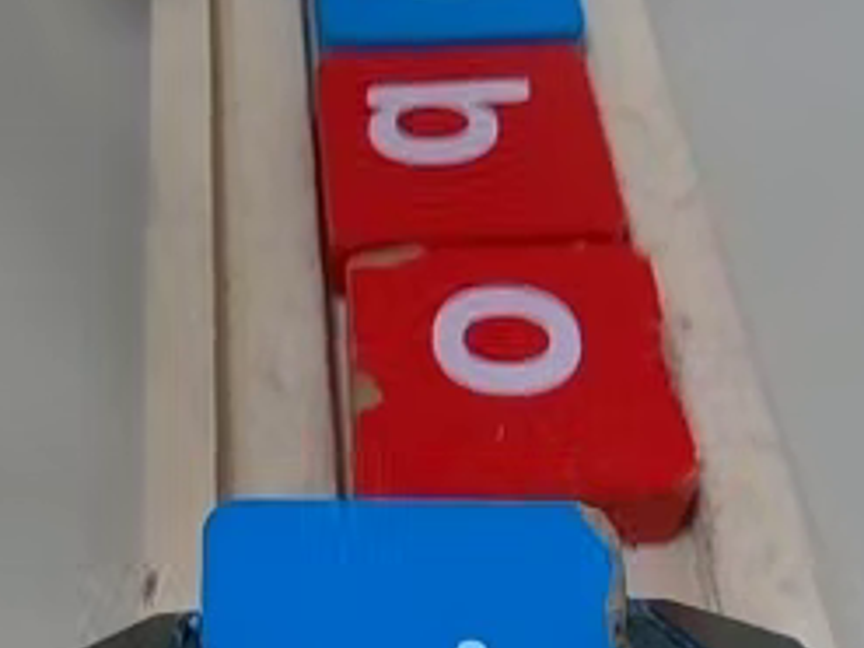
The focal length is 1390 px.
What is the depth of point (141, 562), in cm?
12.8
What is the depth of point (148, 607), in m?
0.123
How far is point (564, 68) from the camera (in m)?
0.153
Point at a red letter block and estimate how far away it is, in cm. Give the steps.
Position in the image: (505, 369)
Edges: (350, 400), (672, 392)
Span in the image = sqrt((672 - 350)^2 + (400 - 392)^2) = 322 px
True span: about 2.9 cm
Distance from the camera = focal length * true span / span in the image = 1390 * 2.9 / 322 = 12.5 cm
